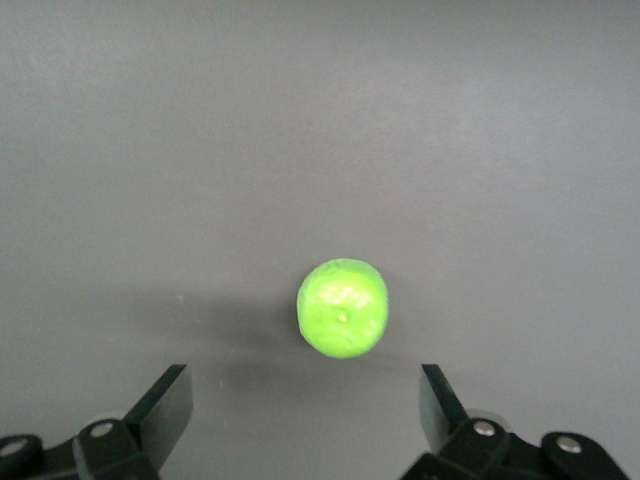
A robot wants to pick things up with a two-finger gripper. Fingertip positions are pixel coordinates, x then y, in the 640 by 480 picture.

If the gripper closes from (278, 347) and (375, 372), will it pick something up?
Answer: No

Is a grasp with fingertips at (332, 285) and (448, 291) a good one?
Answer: No

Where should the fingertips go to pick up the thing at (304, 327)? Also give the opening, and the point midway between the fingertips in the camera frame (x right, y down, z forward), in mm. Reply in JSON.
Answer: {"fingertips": [[284, 303], [399, 304]], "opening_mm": 87, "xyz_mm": [15, 47, 294]}

